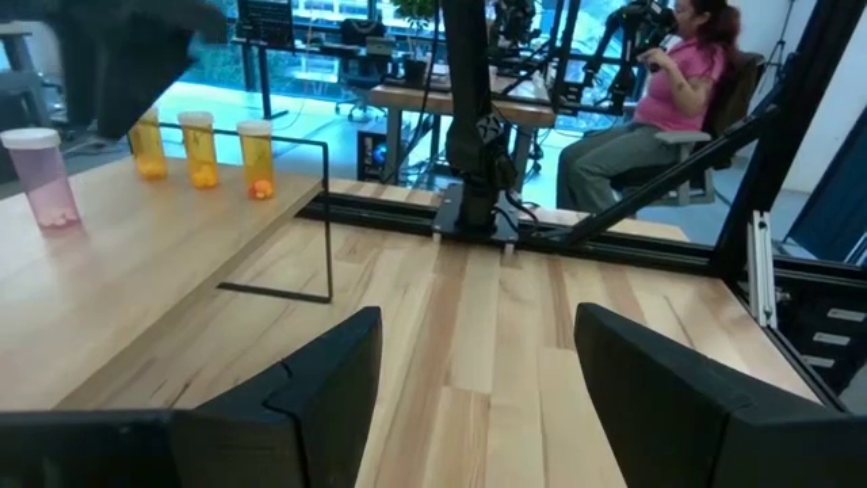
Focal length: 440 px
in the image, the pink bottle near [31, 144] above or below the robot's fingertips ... above
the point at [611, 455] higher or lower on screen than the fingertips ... lower
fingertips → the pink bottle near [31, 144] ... 31 centimetres
